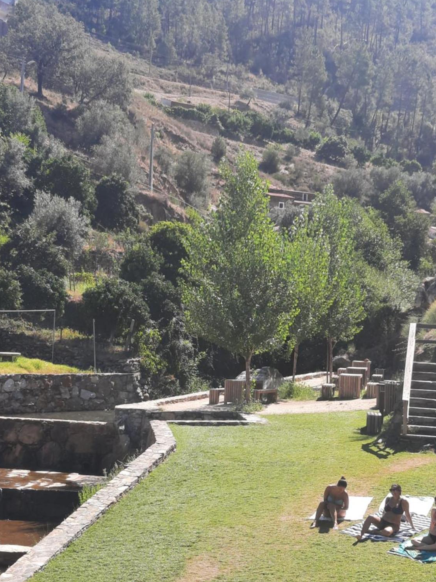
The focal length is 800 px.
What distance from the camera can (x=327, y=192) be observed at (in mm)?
38440

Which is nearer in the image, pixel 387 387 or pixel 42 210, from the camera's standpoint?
pixel 387 387

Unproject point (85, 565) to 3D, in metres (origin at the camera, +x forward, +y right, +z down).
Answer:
(9.85, -1.66, 3.44)

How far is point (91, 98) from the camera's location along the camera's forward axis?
248 feet

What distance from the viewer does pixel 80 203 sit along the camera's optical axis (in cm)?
4904

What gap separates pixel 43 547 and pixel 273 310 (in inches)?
563

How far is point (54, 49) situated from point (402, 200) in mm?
34772

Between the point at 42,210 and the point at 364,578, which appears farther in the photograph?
the point at 42,210

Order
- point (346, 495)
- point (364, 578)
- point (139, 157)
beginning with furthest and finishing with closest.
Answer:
point (139, 157) > point (346, 495) > point (364, 578)

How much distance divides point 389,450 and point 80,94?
221ft

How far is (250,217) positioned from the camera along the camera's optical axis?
26663mm

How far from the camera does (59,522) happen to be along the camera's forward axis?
1793 cm

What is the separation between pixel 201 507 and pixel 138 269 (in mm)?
28856

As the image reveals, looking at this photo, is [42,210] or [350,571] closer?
[350,571]

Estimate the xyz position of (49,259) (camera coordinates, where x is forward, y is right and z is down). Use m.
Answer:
(40.61, -8.56, -1.60)

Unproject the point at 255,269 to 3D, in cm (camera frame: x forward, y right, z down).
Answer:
(2384, 111, -64)

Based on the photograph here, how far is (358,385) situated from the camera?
2527 centimetres

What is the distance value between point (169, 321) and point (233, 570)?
94.5ft

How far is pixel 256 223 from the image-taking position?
26482 millimetres

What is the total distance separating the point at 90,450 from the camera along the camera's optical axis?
73.0 feet

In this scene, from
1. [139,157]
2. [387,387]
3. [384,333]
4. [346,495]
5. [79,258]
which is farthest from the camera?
[139,157]

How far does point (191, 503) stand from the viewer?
12365 millimetres

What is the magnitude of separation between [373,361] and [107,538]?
27675mm
